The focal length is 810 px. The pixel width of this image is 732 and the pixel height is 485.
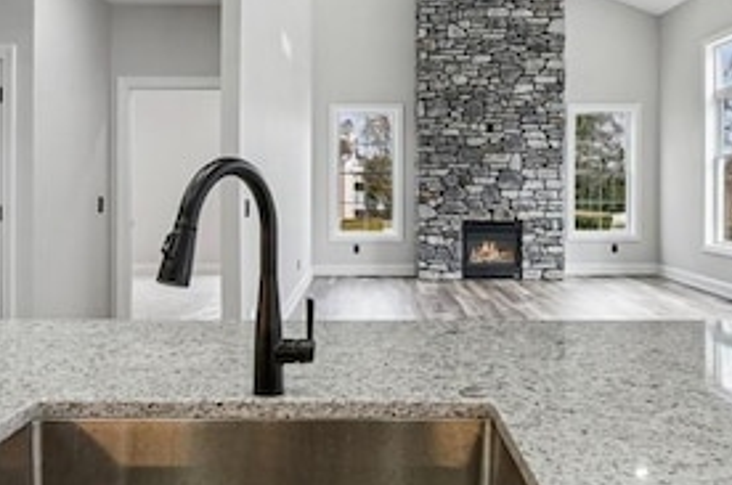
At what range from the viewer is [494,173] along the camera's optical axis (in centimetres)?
953

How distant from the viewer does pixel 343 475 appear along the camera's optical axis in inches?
46.0

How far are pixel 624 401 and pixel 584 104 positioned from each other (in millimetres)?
9225

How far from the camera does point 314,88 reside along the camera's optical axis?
32.2ft

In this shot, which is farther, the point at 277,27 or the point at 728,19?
the point at 728,19

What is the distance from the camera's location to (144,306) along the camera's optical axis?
7966 mm

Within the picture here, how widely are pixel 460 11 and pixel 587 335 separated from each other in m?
8.38

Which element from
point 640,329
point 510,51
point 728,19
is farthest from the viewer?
point 510,51

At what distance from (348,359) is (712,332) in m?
0.79

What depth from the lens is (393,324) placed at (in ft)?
5.63

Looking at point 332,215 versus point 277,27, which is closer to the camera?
point 277,27

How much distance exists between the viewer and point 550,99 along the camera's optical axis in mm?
9536

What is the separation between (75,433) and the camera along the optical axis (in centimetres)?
116

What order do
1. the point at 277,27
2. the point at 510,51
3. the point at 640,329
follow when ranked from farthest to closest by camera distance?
the point at 510,51, the point at 277,27, the point at 640,329

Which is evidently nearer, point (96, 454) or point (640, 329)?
point (96, 454)

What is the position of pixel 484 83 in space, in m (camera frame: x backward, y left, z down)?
(-9.49, -1.42, -1.91)

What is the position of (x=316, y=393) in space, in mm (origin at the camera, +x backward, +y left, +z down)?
(-1197, 69, 217)

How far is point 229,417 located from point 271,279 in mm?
199

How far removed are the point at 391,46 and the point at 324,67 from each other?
2.81 feet

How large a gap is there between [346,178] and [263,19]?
13.9 feet

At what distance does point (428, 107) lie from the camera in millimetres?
9500

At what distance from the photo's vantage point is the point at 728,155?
8.33 m

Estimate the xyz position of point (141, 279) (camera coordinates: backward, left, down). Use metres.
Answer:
(-9.77, 2.65, 0.42)
